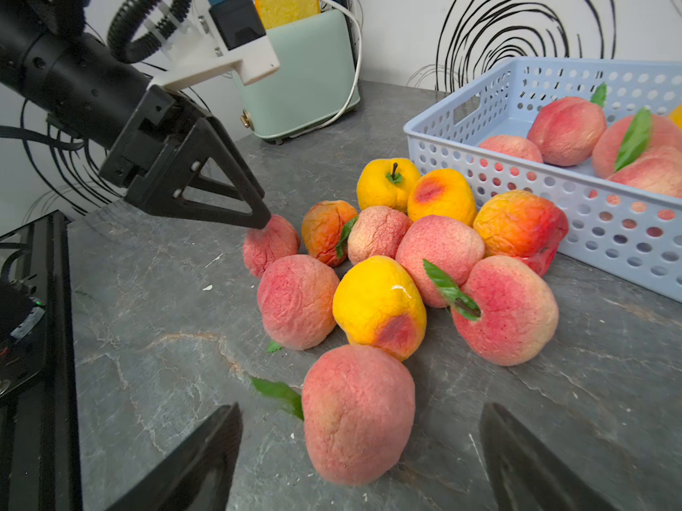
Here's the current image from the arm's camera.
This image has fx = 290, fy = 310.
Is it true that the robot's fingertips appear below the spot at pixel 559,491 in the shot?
No.
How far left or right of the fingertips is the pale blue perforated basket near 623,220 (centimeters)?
Estimate: 19.8 centimeters to the right.
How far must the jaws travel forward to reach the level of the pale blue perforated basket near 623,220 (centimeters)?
Around 14.3 centimeters to go.
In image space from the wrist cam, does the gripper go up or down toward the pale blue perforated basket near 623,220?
The answer is up.
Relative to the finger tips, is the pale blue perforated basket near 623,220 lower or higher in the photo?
The pale blue perforated basket near 623,220 is higher in the photo.
